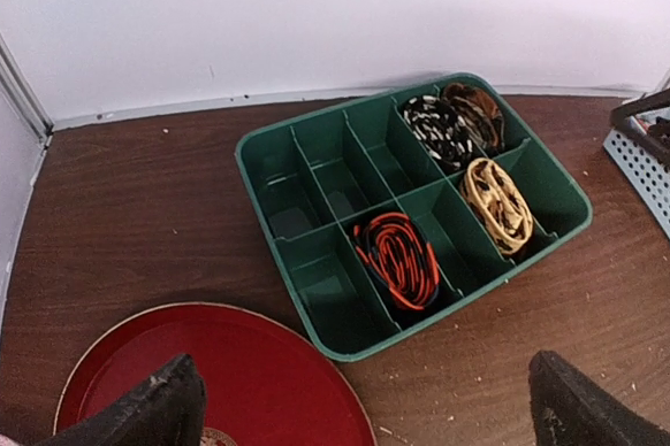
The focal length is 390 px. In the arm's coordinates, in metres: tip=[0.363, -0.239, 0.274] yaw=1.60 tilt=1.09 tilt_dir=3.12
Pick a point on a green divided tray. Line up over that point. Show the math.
Green divided tray: at (290, 164)
Where the gripper would land: (340, 418)
Error right in the picture ≈ -0.067 m
Error up in the picture ≈ 0.263 m
Picture right, in the arm's axes = (cos(yaw), sin(yaw)) = (cos(1.60), sin(1.60)) = (-0.029, 1.000)
Picture up, in the arm's axes = (-sin(yaw), cos(yaw)) = (-1.000, -0.029)
Move = error right · picture right + error up · picture up = -0.067 · (-0.029, 1.000) + 0.263 · (-1.000, -0.029) = (-0.261, -0.075) m
Target = tip + move = (0.363, -0.239) + (-0.261, -0.075) = (0.102, -0.314) m
Length of the move = √((-0.261)² + (-0.075)²) = 0.272 m
Lined up before moving (within 0.02 m)? 0.272 ≥ 0.02, so no
